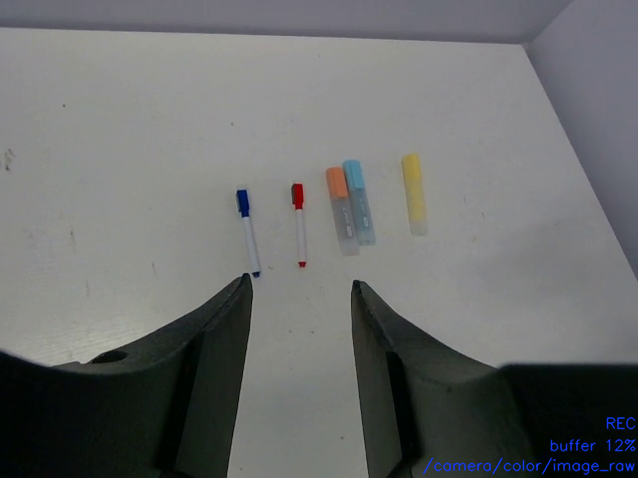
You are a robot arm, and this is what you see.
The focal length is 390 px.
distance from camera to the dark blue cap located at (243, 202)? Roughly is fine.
46 cm.
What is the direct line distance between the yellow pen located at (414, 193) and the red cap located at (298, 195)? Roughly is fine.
17 cm.
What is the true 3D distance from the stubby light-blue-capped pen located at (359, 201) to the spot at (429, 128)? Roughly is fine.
20 cm.
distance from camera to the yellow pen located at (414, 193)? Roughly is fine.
54 cm.
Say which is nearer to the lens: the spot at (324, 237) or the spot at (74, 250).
The spot at (74, 250).
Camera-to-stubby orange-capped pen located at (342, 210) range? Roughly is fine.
50 cm.
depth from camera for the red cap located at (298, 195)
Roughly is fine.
48 cm.
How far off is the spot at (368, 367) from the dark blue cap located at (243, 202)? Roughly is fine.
38 cm.
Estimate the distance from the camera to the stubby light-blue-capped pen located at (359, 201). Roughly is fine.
51 cm.
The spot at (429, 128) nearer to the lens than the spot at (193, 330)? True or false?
False.
